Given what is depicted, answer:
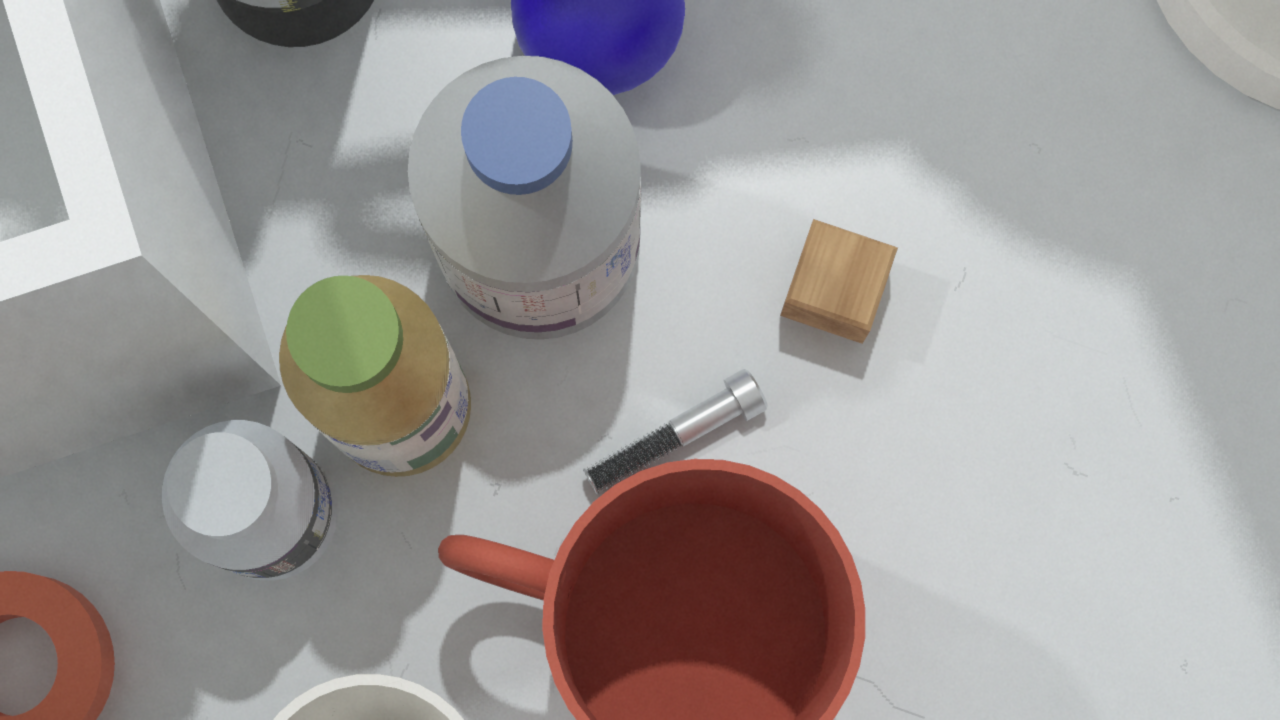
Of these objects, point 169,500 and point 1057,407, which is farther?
point 1057,407

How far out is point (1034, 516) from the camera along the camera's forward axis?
768 millimetres

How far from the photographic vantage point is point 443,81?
79.0cm

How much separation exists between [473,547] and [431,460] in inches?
3.27

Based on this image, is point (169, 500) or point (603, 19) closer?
point (169, 500)

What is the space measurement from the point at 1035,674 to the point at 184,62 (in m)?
0.348

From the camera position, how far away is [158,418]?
760mm

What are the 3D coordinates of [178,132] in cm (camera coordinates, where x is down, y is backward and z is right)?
(-7.0, -71.9, -14.1)

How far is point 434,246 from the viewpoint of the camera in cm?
69.3

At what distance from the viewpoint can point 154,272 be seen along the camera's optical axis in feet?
1.893

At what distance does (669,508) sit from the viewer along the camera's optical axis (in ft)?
2.508

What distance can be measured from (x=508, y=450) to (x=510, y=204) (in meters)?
0.138

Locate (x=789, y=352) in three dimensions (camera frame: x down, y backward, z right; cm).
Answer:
(-0.2, -77.6, 4.9)

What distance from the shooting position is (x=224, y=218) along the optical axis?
30.31 inches

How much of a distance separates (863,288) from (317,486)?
0.183 m

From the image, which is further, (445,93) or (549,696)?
(549,696)

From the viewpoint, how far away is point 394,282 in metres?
0.672
